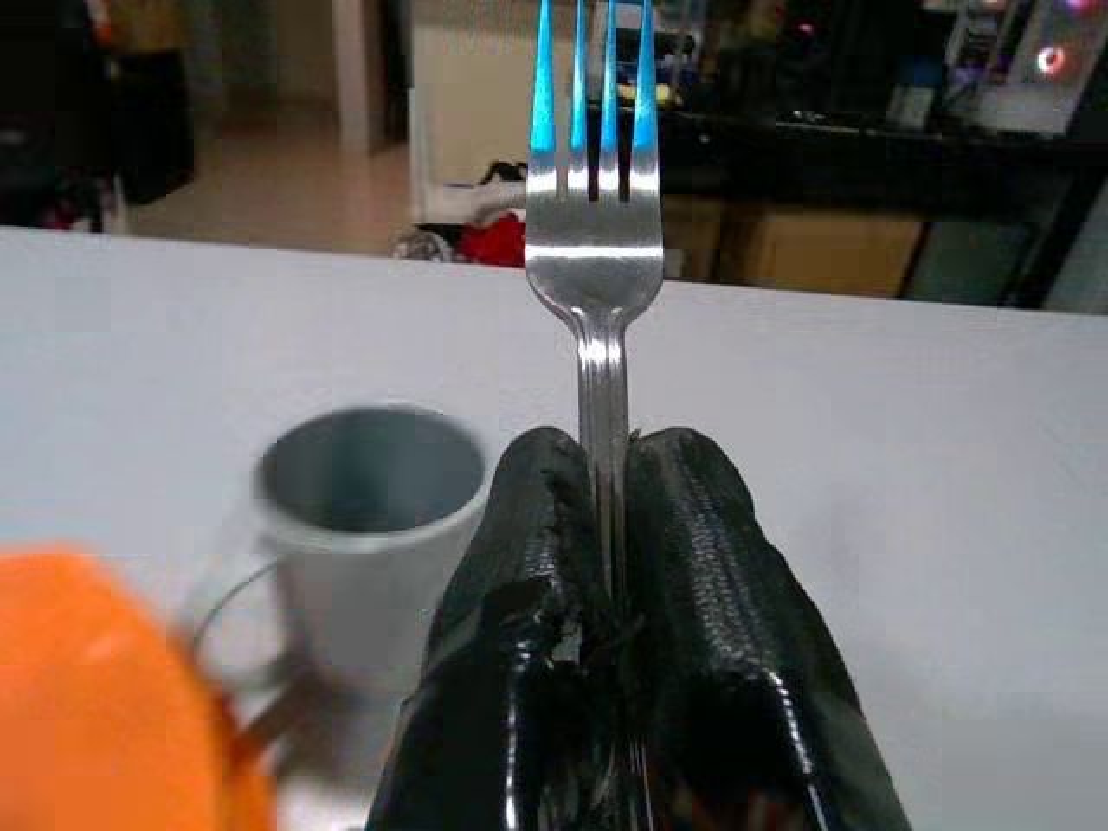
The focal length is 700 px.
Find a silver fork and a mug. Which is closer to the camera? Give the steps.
Silver fork: at (594, 251), depth ≈ 11.9 cm
Mug: at (367, 492), depth ≈ 26.0 cm
Depths: 11.9 < 26.0
Answer: silver fork
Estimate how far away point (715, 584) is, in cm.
6.4
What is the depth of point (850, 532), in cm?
36.1
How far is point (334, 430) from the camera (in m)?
0.25
